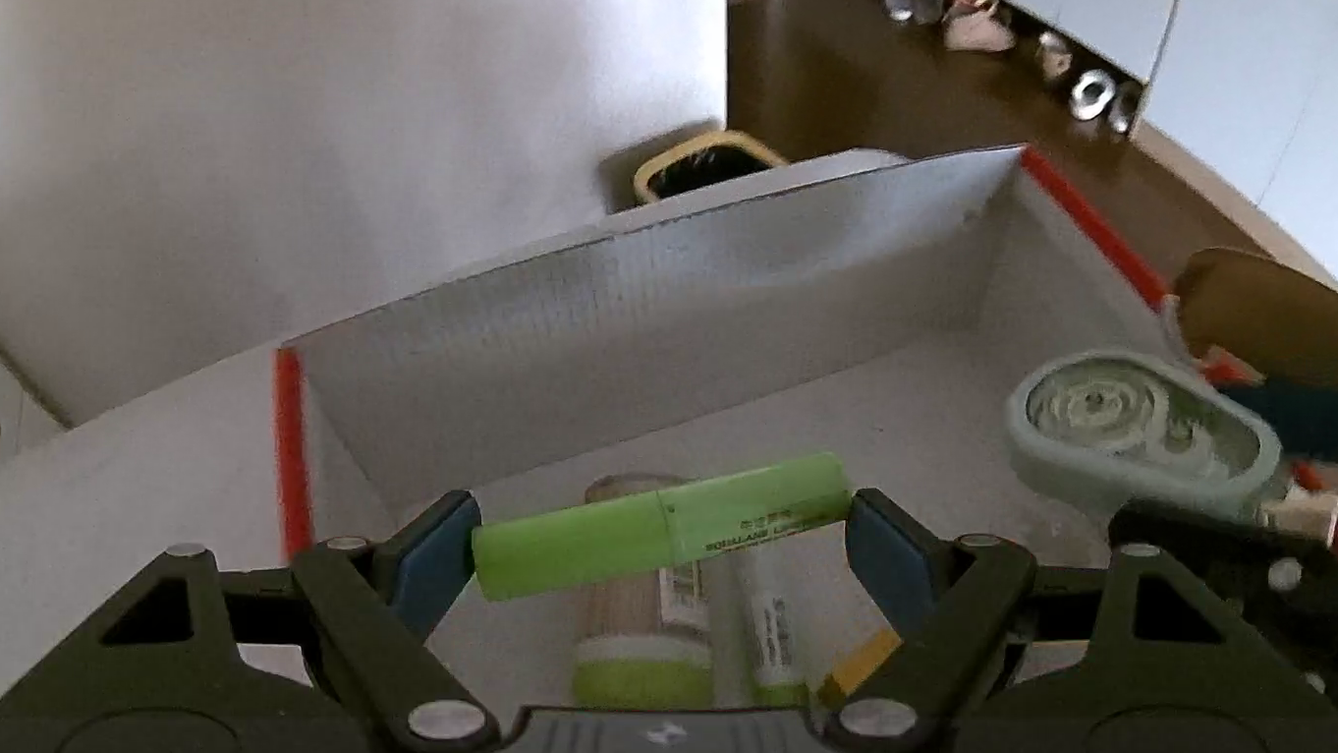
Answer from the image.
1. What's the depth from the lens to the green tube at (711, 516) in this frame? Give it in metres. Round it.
Approx. 0.14 metres.
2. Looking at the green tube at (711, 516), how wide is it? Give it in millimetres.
Approx. 15 millimetres.
